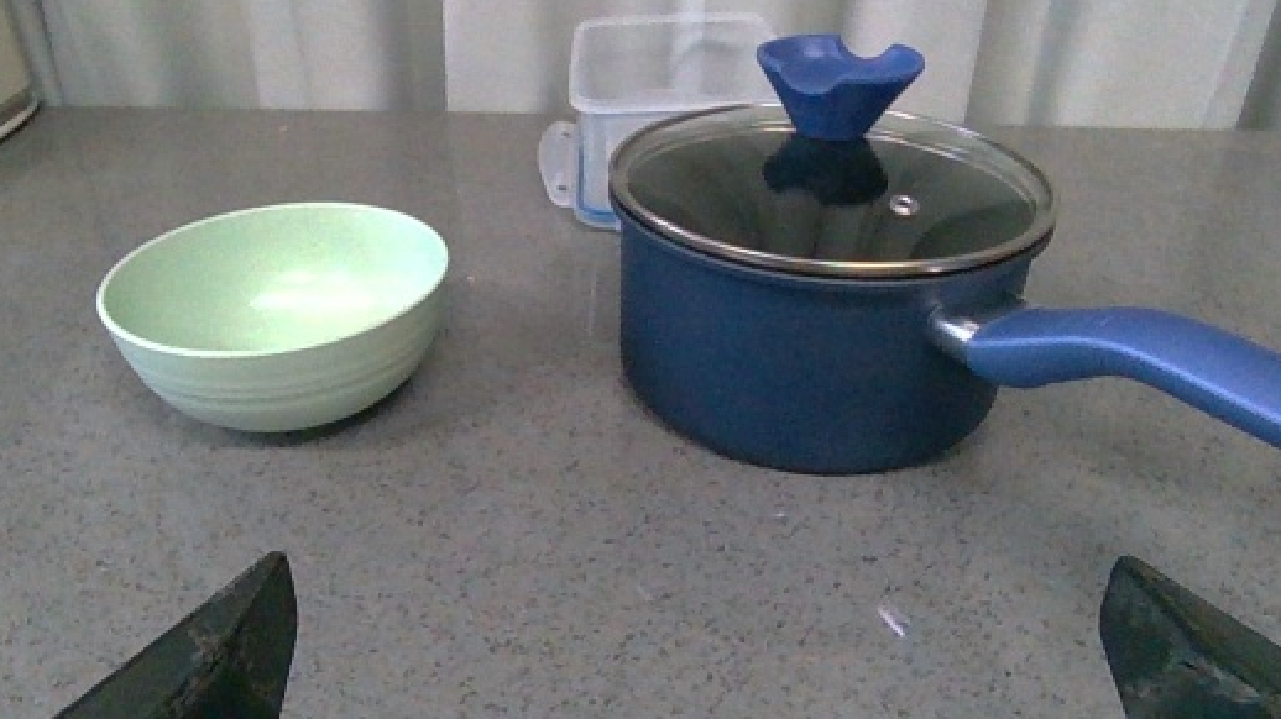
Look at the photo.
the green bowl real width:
12.4 cm
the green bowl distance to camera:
43.8 cm
